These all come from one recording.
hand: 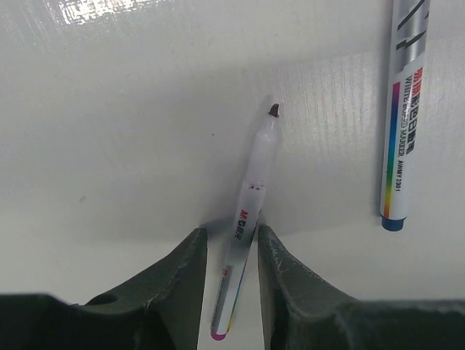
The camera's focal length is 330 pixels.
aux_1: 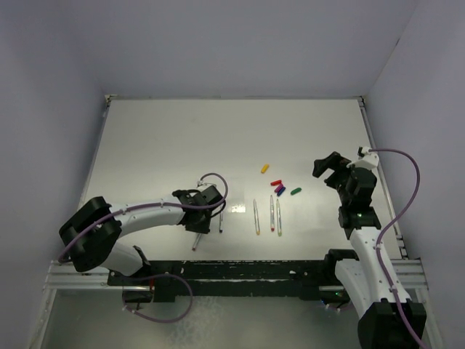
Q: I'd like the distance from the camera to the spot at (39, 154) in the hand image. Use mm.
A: approx. 132 millimeters
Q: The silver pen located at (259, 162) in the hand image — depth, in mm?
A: approx. 128 millimeters
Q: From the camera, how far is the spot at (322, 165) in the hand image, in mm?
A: approx. 129 millimeters
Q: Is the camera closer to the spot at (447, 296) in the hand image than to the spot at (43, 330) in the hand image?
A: nope
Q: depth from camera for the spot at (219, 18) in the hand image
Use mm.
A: approx. 103 millimeters
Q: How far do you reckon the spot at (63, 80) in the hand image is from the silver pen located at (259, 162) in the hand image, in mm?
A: approx. 75 millimeters
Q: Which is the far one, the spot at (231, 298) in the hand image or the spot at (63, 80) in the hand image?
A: the spot at (231, 298) in the hand image
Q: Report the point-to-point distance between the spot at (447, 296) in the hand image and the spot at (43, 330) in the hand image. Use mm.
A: approx. 193 millimeters
